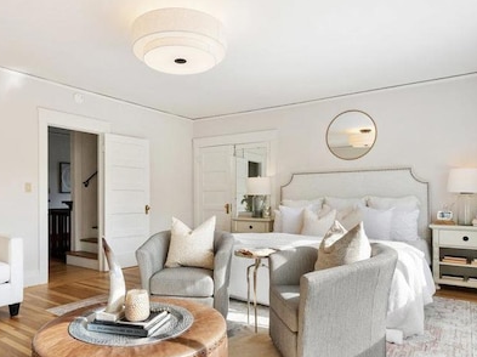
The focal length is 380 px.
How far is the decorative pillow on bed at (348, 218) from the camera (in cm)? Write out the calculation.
Edges: (340, 223), (361, 209)
True span ≈ 29.7 cm
Span in the image = √((361 - 340)² + (223 - 209)²) = 25 px
Distance from the camera = focal length × true span / span in the image = 380 × 29.7 / 25 = 451.4 cm
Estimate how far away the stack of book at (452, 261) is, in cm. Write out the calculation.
Edges: (440, 259), (467, 261)
True span ≈ 30.4 cm
Span in the image = √((467 - 440)² + (261 - 259)²) = 27 px
Distance from the camera = focal length × true span / span in the image = 380 × 30.4 / 27 = 427.9 cm
